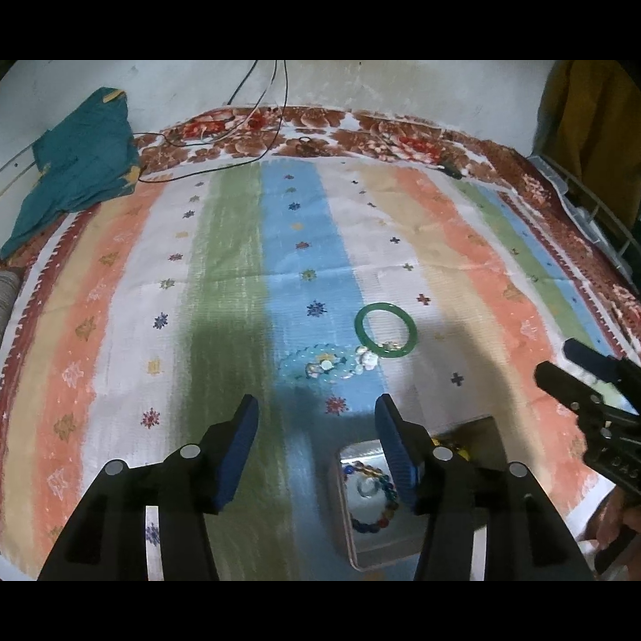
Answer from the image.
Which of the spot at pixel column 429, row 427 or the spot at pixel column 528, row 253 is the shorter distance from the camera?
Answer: The spot at pixel column 429, row 427.
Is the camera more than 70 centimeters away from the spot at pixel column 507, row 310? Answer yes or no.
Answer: No.
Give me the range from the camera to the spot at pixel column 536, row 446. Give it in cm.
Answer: About 22.4 centimeters.
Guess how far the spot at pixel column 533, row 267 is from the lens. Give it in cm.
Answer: About 45.3 centimeters.
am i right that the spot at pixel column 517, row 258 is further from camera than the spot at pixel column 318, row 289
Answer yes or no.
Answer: Yes.
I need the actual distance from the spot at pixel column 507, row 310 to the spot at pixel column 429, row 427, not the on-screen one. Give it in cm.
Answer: About 24.8 centimeters.
